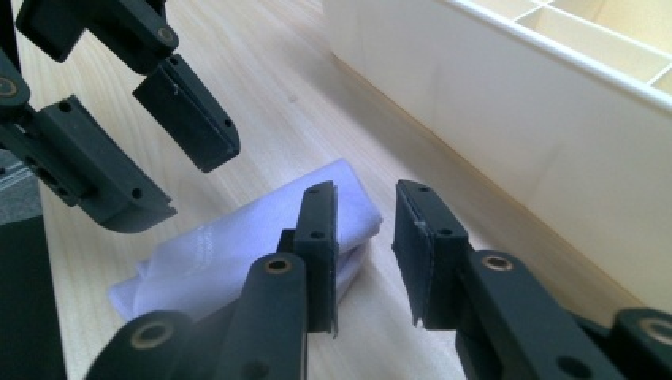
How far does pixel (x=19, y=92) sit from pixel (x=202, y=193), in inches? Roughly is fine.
4 in
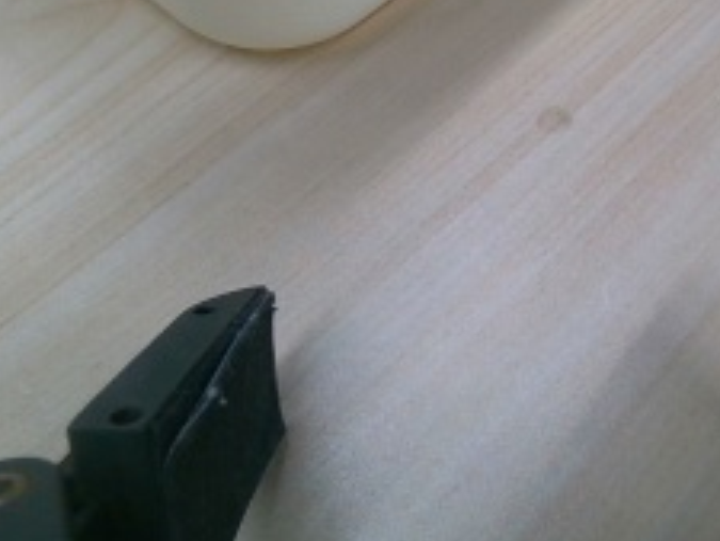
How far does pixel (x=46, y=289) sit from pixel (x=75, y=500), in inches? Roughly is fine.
3 in
